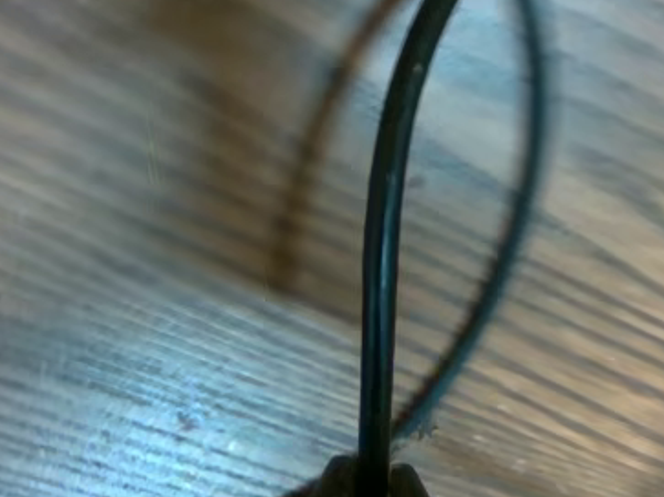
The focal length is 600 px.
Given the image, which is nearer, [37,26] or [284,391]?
[37,26]

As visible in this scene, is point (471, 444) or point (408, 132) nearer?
point (408, 132)

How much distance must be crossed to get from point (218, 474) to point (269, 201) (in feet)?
0.194

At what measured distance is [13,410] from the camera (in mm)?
118

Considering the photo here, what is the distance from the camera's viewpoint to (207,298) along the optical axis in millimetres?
115

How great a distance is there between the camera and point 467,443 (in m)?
0.128

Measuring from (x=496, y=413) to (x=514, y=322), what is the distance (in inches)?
0.85

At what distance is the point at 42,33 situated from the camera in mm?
101

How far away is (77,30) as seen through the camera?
0.101 metres

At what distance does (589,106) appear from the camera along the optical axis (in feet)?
0.361

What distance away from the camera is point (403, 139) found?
10.7 centimetres

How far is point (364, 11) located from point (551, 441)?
0.099 meters

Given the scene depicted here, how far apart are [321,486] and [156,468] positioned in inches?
2.23

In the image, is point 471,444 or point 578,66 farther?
point 471,444

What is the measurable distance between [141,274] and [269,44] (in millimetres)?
47

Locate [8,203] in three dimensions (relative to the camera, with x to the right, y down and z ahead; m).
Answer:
(-0.056, -0.008, 0.108)

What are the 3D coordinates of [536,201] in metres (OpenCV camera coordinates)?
(0.040, -0.009, 0.114)

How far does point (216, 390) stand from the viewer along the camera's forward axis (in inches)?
4.71

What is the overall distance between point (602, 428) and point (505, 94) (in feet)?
0.259

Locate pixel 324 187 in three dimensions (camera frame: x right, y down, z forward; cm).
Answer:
(-0.1, -1.1, 11.1)

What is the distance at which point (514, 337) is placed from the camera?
0.399 feet
